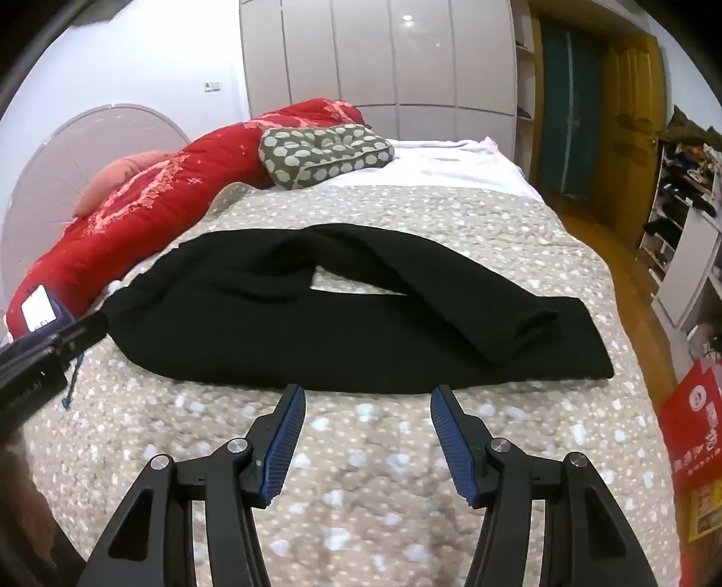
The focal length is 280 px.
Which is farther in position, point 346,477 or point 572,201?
point 572,201

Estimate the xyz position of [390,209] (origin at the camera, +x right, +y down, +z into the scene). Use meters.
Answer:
(0.048, -0.194, 0.461)

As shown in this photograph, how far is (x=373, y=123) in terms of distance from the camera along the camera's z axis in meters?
1.70

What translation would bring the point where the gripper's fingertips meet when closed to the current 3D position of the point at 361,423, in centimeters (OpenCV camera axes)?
(-0.2, 3.7, 6.1)

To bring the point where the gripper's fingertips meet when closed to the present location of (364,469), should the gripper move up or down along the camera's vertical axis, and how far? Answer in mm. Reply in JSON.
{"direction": "down", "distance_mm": 61}

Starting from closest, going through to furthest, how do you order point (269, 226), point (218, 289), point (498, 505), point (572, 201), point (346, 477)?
1. point (498, 505)
2. point (346, 477)
3. point (218, 289)
4. point (269, 226)
5. point (572, 201)

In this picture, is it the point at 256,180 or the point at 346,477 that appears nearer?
the point at 346,477

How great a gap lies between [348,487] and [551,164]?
10.628ft

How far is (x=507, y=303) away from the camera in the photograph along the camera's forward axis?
8.75 inches

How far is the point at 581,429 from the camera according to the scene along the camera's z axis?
0.15 m

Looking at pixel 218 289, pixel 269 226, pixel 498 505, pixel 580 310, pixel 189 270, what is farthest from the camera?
pixel 269 226

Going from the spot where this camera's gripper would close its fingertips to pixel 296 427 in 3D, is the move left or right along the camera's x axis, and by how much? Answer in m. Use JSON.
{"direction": "left", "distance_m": 0.028}

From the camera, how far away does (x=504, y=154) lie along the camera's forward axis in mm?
1579

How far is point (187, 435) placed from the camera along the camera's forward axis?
18.3 cm

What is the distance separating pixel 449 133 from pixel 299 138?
151.1 centimetres

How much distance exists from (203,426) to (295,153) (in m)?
0.66

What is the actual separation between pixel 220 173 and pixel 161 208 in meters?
0.18

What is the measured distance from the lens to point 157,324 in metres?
0.27

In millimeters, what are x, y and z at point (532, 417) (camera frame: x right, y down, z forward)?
(127, 73, 173)

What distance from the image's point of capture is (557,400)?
0.585 ft

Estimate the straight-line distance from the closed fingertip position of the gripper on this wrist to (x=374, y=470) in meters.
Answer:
0.07

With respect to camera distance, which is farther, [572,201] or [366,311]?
[572,201]

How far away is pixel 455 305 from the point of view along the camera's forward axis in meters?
0.23

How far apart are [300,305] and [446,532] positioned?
9.37 inches

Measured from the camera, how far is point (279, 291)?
29.1 centimetres

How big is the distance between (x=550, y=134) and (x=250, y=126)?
9.186ft

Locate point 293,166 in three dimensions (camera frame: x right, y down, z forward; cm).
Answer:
(-17.1, -38.1, 60.0)
